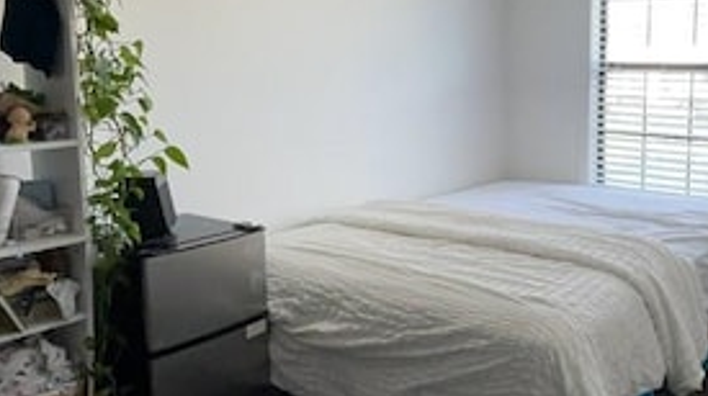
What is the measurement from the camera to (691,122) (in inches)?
143

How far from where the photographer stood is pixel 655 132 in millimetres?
3816

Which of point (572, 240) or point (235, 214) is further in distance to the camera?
point (235, 214)

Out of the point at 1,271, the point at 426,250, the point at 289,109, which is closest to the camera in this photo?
the point at 1,271

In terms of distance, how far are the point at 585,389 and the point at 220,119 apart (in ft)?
6.08

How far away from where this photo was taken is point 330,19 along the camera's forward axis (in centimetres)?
343

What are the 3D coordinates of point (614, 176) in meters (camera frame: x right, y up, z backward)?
(1.53, 0.12, -4.05)

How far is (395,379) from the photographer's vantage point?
2.25 m

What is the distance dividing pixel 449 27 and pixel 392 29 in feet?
1.46

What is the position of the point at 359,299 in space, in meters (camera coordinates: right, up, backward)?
(0.04, -0.32, -2.37)

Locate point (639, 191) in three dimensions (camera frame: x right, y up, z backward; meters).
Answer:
(1.57, 0.03, -3.76)

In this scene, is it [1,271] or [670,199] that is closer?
[1,271]

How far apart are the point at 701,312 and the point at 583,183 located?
1658 mm

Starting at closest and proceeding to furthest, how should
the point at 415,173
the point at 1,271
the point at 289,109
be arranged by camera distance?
the point at 1,271, the point at 289,109, the point at 415,173

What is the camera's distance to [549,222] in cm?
296

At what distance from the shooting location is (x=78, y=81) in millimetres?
2281

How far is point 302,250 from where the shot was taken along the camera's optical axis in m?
2.80

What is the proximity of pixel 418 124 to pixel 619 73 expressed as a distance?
1.19 metres

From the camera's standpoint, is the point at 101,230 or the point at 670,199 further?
the point at 670,199

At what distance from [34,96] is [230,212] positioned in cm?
98

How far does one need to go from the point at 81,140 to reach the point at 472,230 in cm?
138

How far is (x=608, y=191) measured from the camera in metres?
3.75

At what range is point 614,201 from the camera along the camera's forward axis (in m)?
3.46
